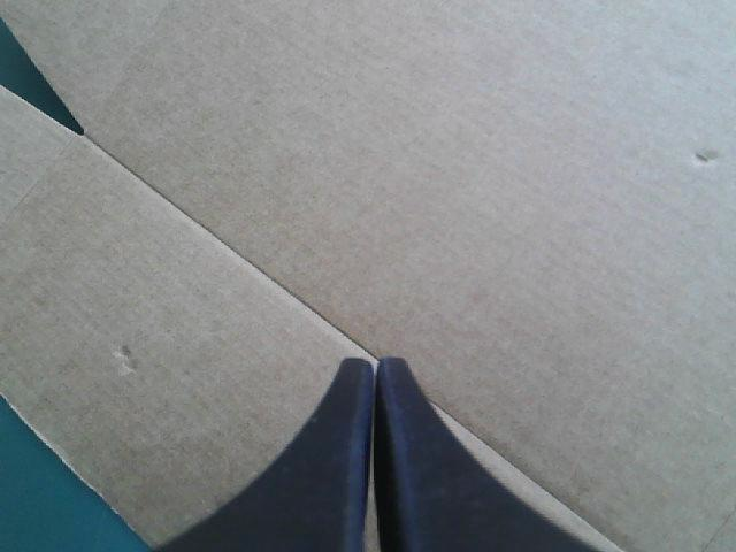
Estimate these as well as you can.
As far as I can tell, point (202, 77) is 27.5cm from the camera.
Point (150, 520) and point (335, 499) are 17.3cm apart.
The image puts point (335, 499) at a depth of 6.9cm.
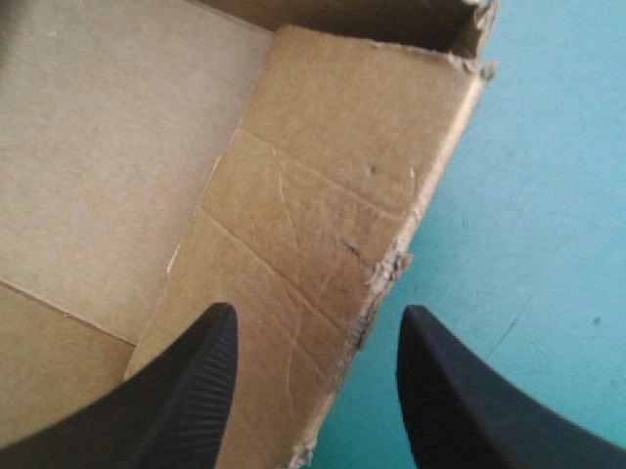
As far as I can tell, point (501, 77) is 22.7cm from the camera.
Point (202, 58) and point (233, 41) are 1.7cm apart.
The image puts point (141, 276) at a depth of 24.7cm.
